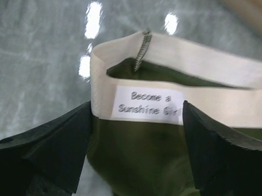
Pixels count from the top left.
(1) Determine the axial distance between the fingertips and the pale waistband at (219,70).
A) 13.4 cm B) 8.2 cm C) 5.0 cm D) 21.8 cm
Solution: C)
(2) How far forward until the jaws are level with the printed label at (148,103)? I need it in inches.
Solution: 0.2 in
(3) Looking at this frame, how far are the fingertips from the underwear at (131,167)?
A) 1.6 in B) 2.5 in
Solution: B)
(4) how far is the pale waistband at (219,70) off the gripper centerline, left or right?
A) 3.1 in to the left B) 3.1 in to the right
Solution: B)
